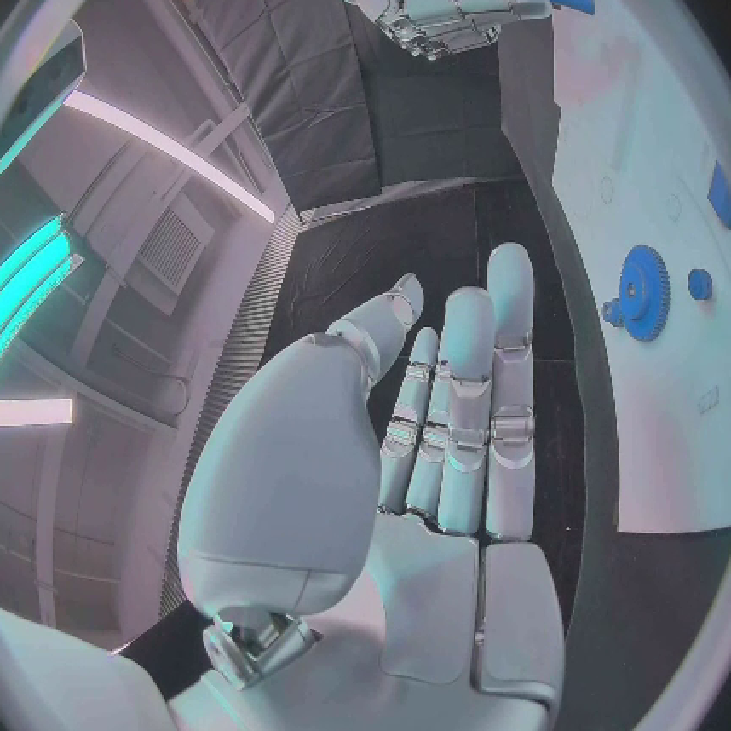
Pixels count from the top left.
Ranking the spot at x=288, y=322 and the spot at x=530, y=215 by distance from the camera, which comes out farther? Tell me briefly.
The spot at x=288, y=322.
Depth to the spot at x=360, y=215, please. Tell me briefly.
About 1.185 metres from the camera.
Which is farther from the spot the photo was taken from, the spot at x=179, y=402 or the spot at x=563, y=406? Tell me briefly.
Looks like the spot at x=179, y=402.
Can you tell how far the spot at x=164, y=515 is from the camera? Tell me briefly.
Close to 0.938 metres.
